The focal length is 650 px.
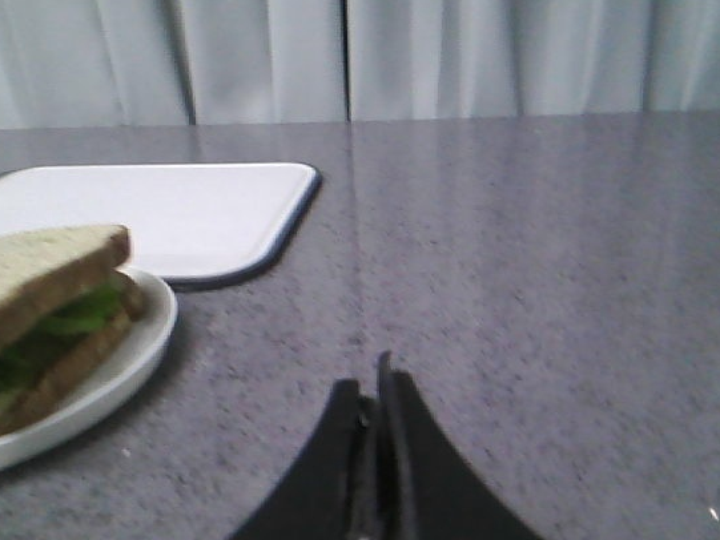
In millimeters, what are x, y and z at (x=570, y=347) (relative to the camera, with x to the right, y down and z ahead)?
(105, 39, 329)

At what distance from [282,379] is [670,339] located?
0.193 metres

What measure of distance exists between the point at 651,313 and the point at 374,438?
11.84 inches

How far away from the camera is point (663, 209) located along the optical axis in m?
0.482

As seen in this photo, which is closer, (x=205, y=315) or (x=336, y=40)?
(x=205, y=315)

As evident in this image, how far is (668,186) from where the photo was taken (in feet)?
1.719

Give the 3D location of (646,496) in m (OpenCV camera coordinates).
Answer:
(0.103, 0.082, 0.241)

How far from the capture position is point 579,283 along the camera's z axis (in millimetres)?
387

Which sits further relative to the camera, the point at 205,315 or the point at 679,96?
the point at 679,96

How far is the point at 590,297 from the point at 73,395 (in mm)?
274

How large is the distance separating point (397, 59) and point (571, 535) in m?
0.625

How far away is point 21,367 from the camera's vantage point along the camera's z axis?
0.288 m

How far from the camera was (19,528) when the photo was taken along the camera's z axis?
0.805 feet

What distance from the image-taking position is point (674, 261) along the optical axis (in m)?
0.407

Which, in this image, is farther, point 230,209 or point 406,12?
point 406,12

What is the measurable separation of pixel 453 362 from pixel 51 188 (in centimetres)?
43.7

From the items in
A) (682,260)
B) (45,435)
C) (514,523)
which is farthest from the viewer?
(682,260)

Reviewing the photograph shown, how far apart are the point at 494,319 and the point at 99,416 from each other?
0.201m

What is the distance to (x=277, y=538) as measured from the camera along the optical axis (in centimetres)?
7.0

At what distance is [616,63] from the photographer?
722mm

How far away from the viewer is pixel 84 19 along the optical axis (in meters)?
0.766

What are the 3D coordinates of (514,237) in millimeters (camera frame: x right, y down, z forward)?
(107, -23, 454)

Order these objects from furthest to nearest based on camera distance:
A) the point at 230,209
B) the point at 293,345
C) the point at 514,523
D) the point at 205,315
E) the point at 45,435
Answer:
the point at 230,209
the point at 205,315
the point at 293,345
the point at 45,435
the point at 514,523
